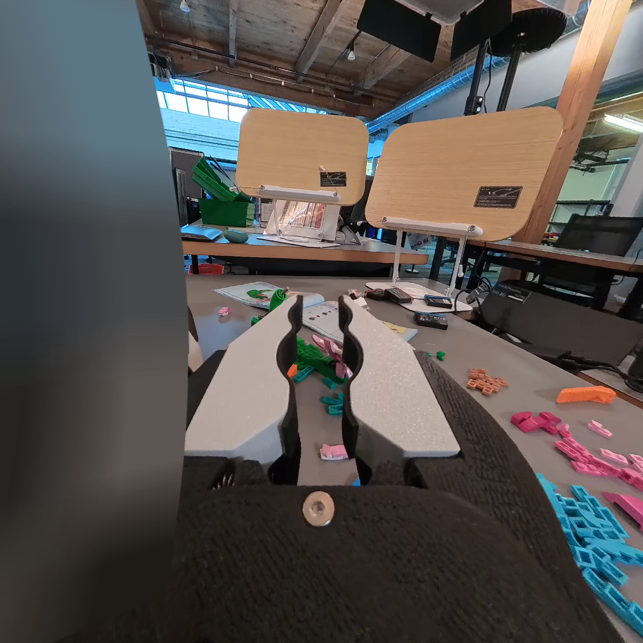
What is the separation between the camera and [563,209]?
412.6 cm

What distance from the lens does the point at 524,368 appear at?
14.37 inches

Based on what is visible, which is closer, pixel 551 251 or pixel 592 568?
pixel 592 568

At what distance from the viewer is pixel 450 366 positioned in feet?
1.153

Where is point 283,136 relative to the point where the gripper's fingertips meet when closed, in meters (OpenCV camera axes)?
(-0.099, -0.473, 0.558)

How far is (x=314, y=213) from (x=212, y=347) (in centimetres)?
66.8

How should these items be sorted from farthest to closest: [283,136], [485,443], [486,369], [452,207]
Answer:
1. [283,136]
2. [452,207]
3. [486,369]
4. [485,443]

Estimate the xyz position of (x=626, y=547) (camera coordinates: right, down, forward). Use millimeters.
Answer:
(176, 130, 155)

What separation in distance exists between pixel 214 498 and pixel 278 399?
2.9 cm

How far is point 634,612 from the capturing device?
13.3 cm

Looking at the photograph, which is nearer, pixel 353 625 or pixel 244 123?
pixel 353 625

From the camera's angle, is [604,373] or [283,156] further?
[283,156]

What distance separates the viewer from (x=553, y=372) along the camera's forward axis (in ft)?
1.180

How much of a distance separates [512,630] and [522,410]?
0.307 metres

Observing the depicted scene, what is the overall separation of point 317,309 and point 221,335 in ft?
0.571

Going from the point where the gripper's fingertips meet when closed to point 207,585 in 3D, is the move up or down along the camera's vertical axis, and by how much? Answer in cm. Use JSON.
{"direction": "down", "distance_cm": 5.4}

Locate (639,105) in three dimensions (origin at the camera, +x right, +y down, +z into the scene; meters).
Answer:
(3.617, -2.455, 3.069)

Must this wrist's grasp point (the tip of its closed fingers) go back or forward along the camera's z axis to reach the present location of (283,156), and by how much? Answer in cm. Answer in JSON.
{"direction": "forward", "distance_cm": 55.8}

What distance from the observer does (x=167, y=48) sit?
176.61 inches

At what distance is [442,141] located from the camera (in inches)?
22.53

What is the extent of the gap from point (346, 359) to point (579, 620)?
8.1 cm

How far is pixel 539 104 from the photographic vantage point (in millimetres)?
3413

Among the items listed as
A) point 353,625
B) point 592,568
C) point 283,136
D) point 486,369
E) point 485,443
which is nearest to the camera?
point 353,625

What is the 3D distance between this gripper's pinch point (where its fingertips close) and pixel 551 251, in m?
1.948

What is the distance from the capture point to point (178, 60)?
15.558 ft

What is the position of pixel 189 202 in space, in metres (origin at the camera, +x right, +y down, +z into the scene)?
(-0.814, -0.738, 1.667)

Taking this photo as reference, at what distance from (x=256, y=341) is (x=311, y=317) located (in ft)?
1.143
